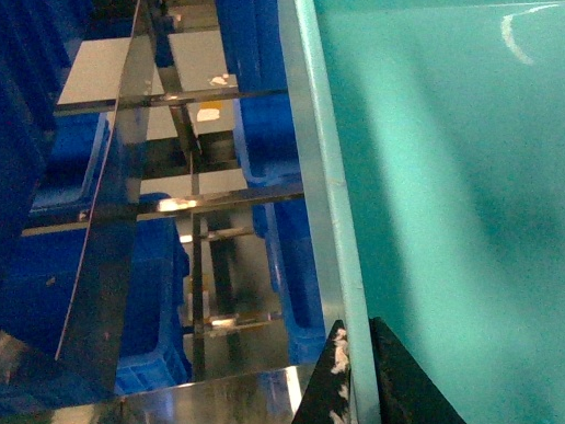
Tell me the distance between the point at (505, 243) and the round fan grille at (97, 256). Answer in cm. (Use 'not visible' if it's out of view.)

not visible

Can you see the bin?

yes

